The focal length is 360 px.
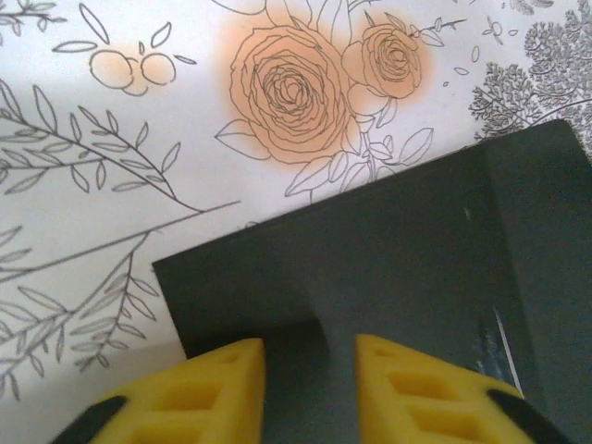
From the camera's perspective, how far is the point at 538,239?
153 mm

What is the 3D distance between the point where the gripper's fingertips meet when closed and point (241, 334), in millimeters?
18

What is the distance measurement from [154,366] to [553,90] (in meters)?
0.200

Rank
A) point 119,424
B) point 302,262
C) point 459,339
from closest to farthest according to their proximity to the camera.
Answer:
point 119,424 < point 302,262 < point 459,339

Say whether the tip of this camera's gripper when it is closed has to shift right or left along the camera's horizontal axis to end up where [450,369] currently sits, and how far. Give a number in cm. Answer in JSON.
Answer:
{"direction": "right", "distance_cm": 2.8}

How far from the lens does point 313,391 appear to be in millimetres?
103

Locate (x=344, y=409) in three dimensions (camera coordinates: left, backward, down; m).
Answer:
(-0.014, -0.108, 0.056)

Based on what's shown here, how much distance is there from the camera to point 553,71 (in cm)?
16.8

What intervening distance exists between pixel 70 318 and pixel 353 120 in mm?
94

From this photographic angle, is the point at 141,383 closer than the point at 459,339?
Yes

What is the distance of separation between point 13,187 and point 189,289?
1.71 inches

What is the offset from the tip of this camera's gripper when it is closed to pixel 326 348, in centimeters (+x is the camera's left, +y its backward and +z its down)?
(-0.6, -1.2, 0.3)

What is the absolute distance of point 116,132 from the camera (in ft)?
0.278

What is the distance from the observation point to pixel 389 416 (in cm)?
5.7

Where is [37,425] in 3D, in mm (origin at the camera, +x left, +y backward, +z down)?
(55, -75, 43)

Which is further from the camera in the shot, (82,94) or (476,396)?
(82,94)

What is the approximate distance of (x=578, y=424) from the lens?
16.0cm

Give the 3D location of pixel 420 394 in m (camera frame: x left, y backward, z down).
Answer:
(-0.024, -0.072, 0.035)

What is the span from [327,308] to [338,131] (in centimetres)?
5.4

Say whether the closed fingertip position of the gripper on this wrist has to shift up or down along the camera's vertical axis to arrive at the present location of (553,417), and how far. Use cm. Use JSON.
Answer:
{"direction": "down", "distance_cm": 4.9}

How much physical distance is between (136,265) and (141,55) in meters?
0.051

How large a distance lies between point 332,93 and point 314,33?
19mm

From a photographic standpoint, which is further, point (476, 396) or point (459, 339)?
point (459, 339)

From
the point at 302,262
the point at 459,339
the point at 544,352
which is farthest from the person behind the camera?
the point at 544,352

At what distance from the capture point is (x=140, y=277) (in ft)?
0.281

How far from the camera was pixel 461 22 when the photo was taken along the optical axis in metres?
0.141

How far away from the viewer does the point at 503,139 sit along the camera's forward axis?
14.7cm
